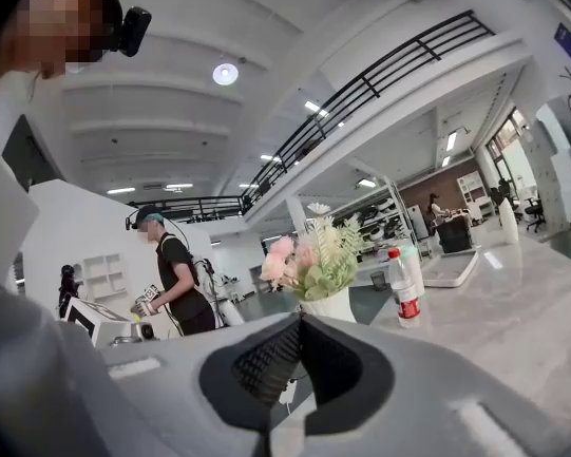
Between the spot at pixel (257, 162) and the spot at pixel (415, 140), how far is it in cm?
644

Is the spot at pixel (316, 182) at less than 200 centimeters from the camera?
No.

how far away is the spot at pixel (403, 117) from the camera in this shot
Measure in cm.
177

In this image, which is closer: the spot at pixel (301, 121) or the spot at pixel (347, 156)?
spot at pixel (347, 156)

